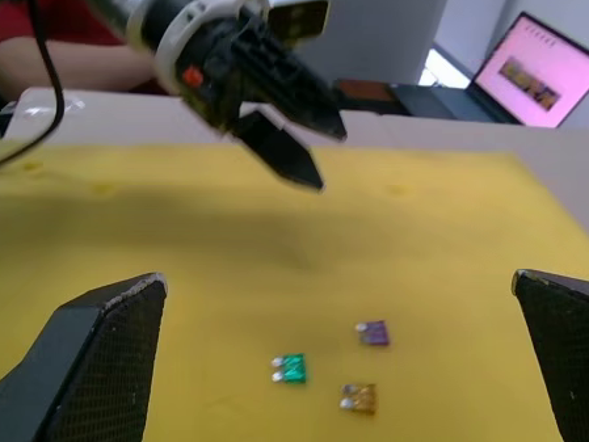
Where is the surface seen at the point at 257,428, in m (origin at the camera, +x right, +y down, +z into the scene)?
(-0.018, 0.106, 0.260)

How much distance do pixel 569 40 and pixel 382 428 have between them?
45.81 inches

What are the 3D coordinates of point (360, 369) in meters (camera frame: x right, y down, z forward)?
(0.039, 0.087, 0.299)

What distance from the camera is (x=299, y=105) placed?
0.954 ft

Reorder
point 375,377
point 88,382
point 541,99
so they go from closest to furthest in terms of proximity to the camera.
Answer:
point 88,382
point 375,377
point 541,99

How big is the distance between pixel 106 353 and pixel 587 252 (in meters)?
0.466

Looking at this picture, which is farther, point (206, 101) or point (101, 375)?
point (206, 101)

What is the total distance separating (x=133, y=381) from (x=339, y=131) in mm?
242

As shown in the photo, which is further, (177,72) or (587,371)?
(177,72)

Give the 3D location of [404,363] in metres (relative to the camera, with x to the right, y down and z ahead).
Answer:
(0.066, 0.086, 0.307)

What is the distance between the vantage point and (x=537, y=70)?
3.978 ft

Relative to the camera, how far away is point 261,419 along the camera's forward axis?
0.264 metres

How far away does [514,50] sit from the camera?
1278 millimetres

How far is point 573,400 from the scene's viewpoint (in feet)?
0.268

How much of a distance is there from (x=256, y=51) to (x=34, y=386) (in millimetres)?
252

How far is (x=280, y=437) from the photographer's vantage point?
0.845ft

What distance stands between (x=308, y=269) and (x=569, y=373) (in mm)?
278

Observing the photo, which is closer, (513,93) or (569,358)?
(569,358)

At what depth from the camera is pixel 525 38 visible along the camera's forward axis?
4.123 feet

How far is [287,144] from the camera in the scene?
347 millimetres

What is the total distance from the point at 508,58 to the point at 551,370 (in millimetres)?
1367

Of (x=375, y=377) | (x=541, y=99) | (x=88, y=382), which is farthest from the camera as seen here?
(x=541, y=99)

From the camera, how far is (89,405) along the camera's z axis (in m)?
0.066
